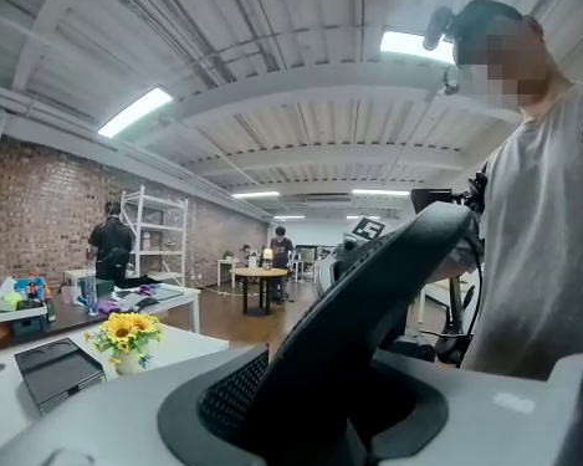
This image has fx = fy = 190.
(1) Tell me the distance from the viewpoint to the point at <389, 177>.
A) 9.3 feet B) 14.2 feet
Solution: B
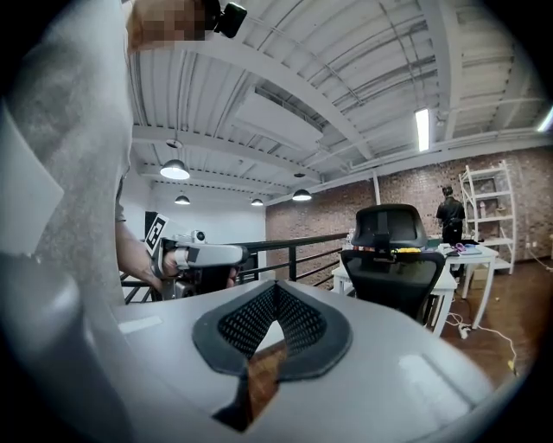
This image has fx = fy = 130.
(2) Tell me the distance from the viewpoint to the point at <349, 239>.
A) 5.1 feet B) 2.7 feet
Solution: A
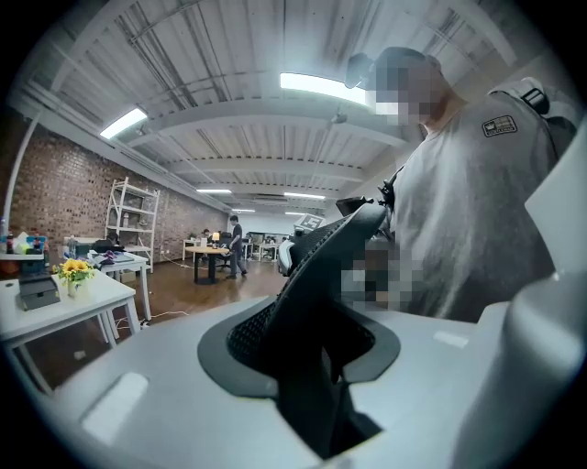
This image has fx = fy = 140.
(3) Tell me the distance from the viewpoint to the point at <243, 202>.
A) 16.3 feet B) 23.5 feet
Solution: A
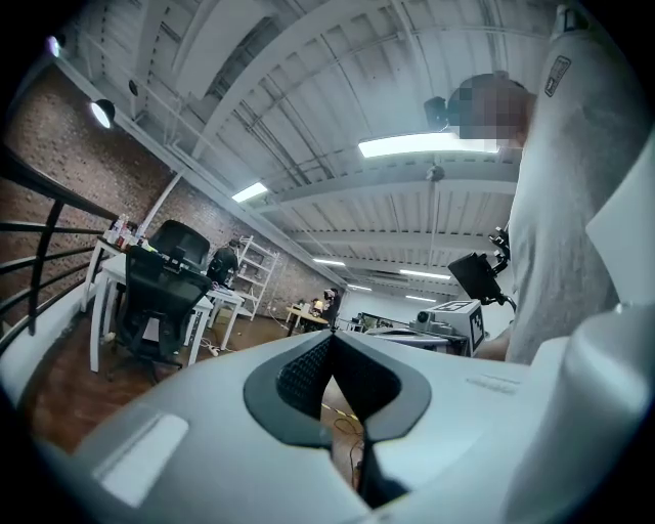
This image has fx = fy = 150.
(4) Tell me the distance from the viewpoint to the point at <439, 148>.
A) 5.8 feet B) 10.7 feet C) 19.8 feet D) 3.1 feet
Solution: D
